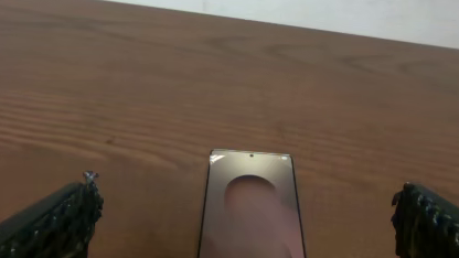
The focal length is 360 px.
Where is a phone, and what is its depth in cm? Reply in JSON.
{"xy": [251, 243], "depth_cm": 26.5}
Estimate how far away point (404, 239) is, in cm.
9.6
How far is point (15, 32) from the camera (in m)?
0.48
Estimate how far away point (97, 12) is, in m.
0.56
